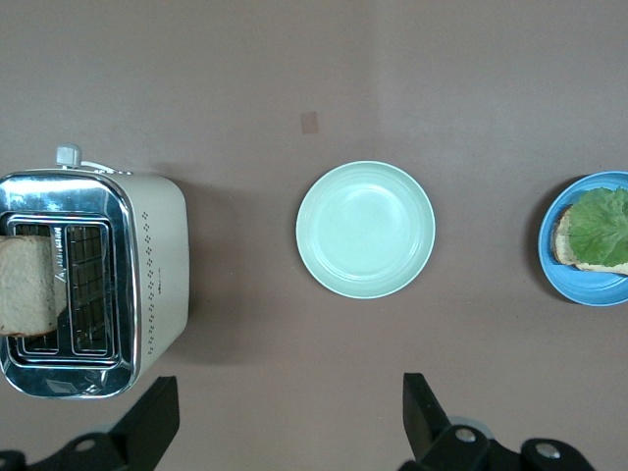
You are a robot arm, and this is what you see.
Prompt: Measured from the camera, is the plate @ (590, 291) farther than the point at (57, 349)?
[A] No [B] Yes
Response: B

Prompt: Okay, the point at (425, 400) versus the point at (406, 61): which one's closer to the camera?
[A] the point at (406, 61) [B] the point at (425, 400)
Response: B

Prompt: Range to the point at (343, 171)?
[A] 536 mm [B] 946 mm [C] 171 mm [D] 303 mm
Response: A

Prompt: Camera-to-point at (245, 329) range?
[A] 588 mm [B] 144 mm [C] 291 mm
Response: A

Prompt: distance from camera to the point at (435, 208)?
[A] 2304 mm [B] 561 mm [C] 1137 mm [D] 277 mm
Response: B

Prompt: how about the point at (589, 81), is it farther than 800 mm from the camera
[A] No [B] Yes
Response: A

